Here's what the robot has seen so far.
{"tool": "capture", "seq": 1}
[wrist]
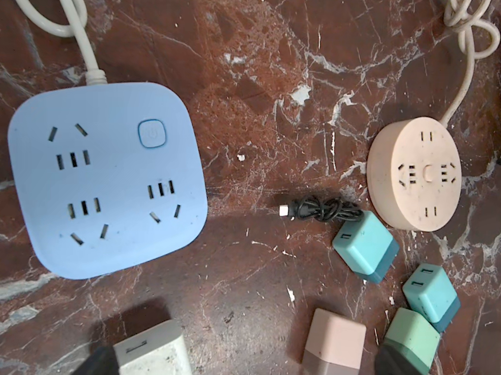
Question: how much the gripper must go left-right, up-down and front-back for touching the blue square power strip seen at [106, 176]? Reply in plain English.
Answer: The three-part move needed to put the fingertips on the blue square power strip seen at [106, 176] is 0.077 m left, 0.008 m up and 0.100 m forward.

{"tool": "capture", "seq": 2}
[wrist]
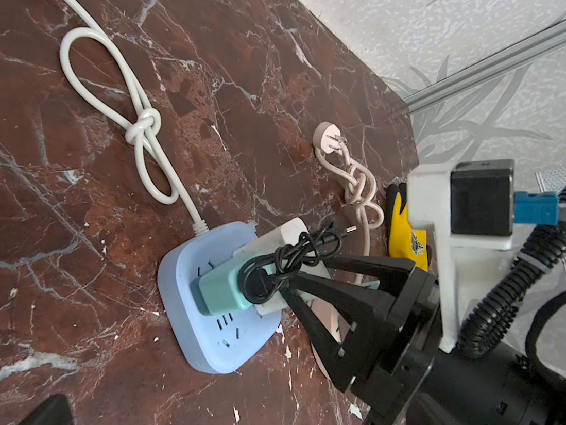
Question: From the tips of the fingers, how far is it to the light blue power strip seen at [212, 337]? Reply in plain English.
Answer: Right now, the light blue power strip seen at [212, 337] is 0.164 m from the gripper tips.

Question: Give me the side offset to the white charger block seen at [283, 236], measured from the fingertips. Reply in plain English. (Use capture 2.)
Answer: The lateral shift required before the jaws line up with the white charger block seen at [283, 236] is 0.033 m right.

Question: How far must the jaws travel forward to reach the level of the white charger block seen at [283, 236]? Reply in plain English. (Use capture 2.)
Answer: Projected onto the approach axis, the distance from the fingertips to the white charger block seen at [283, 236] comes to 0.151 m.

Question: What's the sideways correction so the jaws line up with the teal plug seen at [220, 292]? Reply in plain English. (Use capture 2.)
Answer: For the fingers to line up with the teal plug seen at [220, 292], the hand should shift 0.012 m left.

